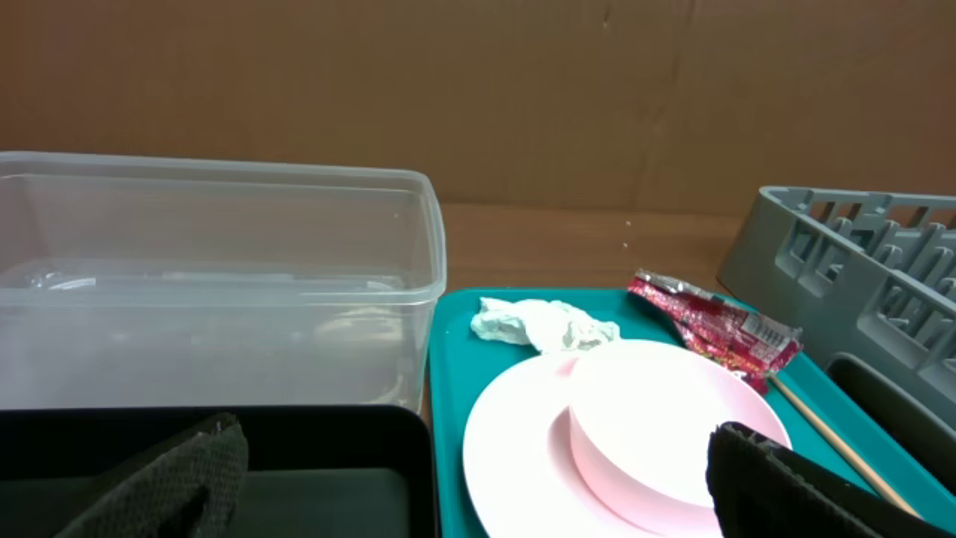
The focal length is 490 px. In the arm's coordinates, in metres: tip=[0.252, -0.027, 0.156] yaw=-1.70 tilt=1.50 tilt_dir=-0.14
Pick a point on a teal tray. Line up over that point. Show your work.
Teal tray: pixel (469, 359)
Spot straight below the gripper: below the image
Offset right in the image ~ 0.014 m
Offset up in the image ~ 0.218 m
Image right, in the arm's axes = (cos(yaw), sin(yaw)) = (cos(-1.70), sin(-1.70)) = (-0.129, -0.992)
Image up, in the arm's axes = (-sin(yaw), cos(yaw)) = (0.992, -0.129)
Move = offset right * image right + offset up * image up = 0.014 * (-0.129, -0.992) + 0.218 * (0.992, -0.129) = (0.214, -0.042) m
Goal = tip + move = (0.252, -0.027) + (0.214, -0.042) = (0.466, -0.069) m
Length of the move = sqrt(0.214**2 + (-0.042)**2) = 0.218 m
Lined up before the move (within 0.02 m)? 0.218 >= 0.02, so no
